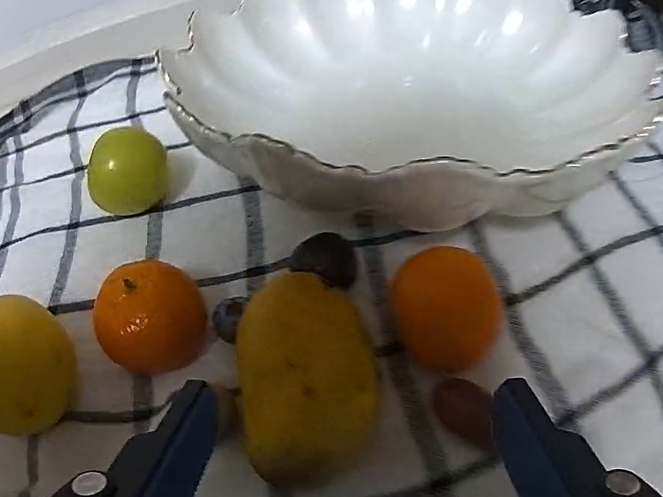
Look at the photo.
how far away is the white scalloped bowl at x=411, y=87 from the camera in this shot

31.9cm

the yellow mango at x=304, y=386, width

4.5cm

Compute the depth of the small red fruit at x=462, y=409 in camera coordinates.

15.9cm

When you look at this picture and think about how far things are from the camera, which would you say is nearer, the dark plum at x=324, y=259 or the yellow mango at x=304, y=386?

the yellow mango

